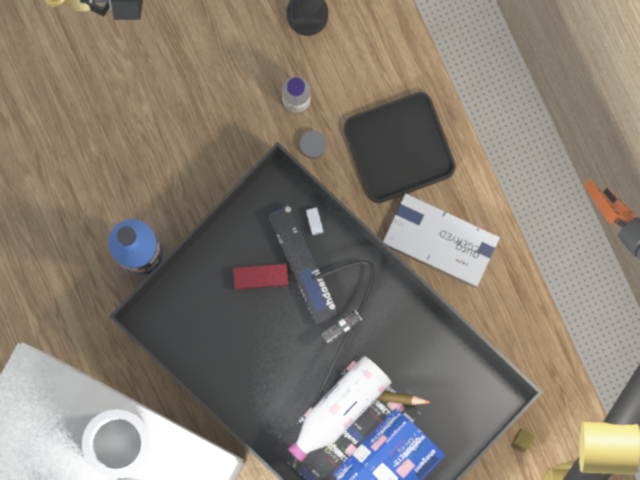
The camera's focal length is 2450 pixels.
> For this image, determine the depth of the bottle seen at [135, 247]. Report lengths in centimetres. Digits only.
390
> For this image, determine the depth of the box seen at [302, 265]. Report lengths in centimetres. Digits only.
410
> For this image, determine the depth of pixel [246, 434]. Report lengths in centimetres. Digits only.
411
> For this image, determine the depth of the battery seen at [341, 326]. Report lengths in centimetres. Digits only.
405
